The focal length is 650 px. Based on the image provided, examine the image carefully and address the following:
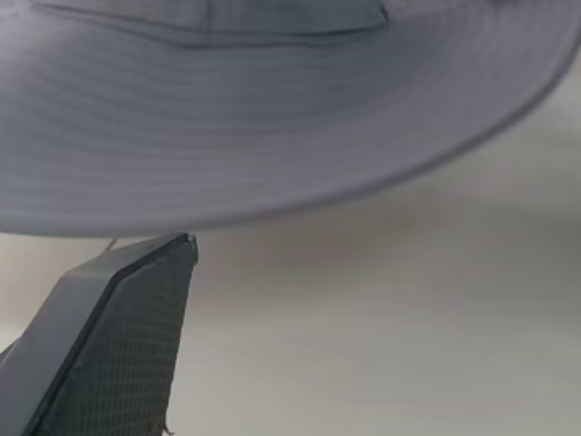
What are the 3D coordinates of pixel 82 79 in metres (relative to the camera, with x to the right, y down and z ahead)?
(-0.081, -0.054, 0.261)

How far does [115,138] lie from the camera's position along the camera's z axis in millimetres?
238

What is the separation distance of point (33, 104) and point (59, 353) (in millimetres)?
202

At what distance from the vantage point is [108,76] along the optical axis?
265 mm

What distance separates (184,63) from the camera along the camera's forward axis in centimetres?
27.5

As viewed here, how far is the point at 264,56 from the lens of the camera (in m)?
0.284

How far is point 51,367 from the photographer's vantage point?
0.215 ft

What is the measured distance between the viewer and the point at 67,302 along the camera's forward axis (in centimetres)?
7.5

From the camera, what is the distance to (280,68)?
0.919ft

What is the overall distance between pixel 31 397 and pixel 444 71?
0.829 feet

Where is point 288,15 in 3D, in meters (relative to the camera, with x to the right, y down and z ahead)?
(0.000, -0.092, 0.293)

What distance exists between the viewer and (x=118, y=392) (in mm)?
75

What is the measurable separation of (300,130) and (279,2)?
7.7 cm

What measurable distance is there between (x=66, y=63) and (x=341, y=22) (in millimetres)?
124

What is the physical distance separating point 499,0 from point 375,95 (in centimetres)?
10.6

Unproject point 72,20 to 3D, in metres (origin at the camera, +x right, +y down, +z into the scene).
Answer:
(-0.095, -0.087, 0.292)

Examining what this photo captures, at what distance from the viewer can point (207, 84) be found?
0.266 meters

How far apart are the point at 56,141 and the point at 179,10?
0.086 metres
